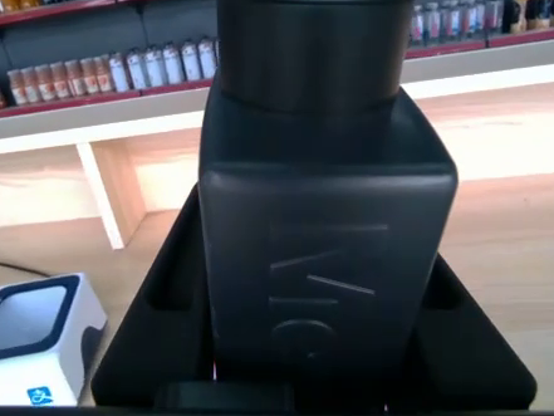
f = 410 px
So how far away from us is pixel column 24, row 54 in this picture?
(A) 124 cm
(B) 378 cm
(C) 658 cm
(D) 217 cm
(D)
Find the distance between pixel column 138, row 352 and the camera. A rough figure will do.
7 cm.
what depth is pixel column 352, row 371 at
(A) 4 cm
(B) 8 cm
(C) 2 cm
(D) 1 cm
(B)
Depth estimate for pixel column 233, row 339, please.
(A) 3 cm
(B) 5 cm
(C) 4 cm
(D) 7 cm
(D)
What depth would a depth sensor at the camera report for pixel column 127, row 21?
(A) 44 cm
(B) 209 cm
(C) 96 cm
(B)
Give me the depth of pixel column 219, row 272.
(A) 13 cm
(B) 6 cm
(B)
